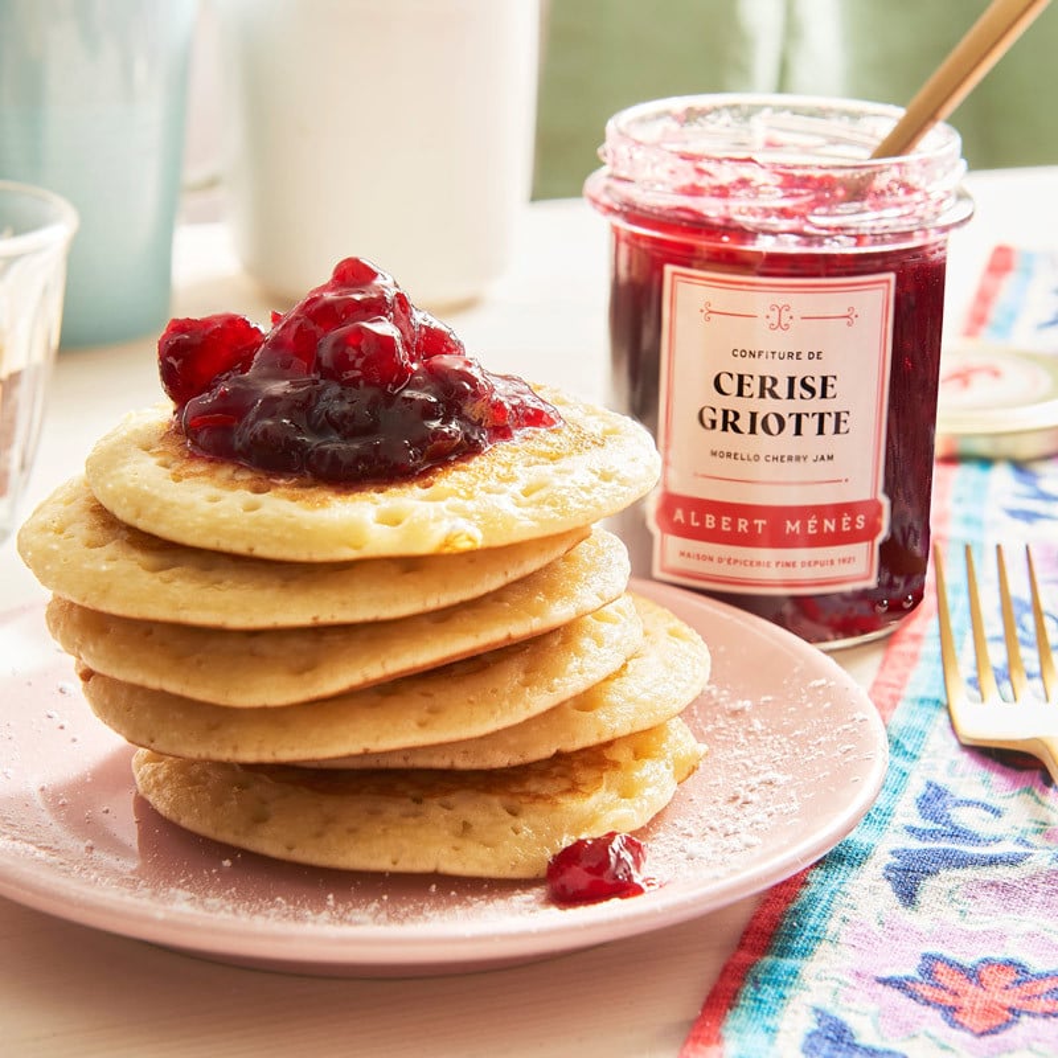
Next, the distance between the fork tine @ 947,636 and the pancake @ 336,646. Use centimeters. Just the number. 14.5
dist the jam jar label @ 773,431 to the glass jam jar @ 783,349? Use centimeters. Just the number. 1.7
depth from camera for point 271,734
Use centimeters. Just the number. 41.5
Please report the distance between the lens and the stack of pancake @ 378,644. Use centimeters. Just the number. 41.3
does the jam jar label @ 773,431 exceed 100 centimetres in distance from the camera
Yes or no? No.
